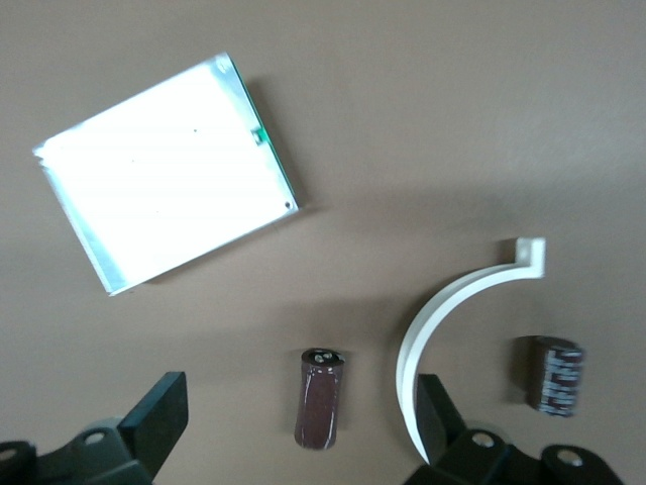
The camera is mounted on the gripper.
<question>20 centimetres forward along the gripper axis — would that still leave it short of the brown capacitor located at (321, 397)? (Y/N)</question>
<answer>N</answer>
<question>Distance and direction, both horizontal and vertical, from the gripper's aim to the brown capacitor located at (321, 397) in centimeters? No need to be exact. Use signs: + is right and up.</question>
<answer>(1, -5)</answer>
